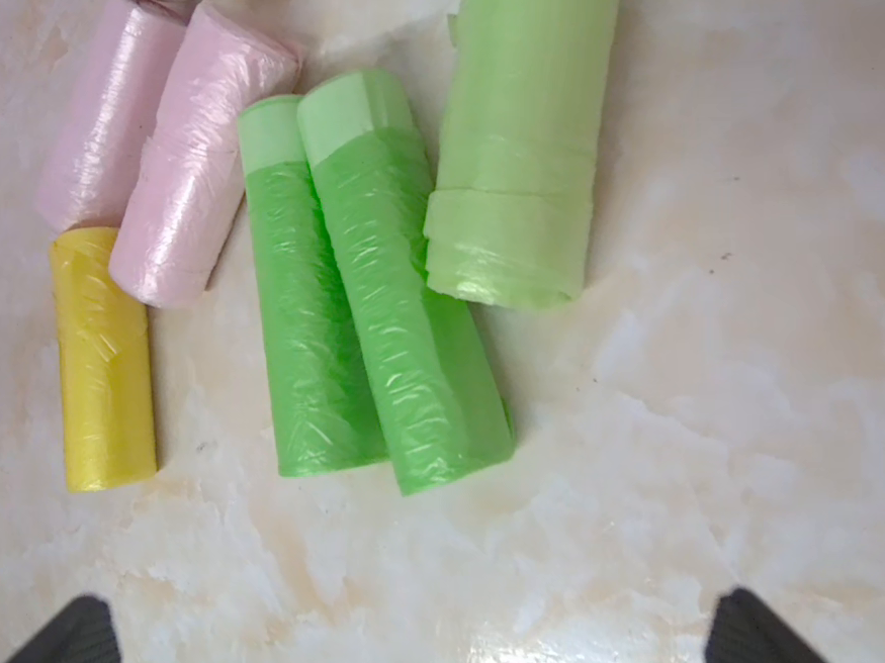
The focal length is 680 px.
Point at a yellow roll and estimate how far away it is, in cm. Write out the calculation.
Position in the image: (100, 317)
Opposite edges: (58, 361), (148, 355)
Size in the image = √((148 − 58)² + (361 − 355)²) = 90 px
Actual size ≈ 4.6 cm
Distance = focal length × actual size ÷ size in the image = 680 × 4.6 ÷ 90 = 34.8 cm
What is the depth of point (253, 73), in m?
0.305
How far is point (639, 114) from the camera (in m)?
0.234
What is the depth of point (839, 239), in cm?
19.8
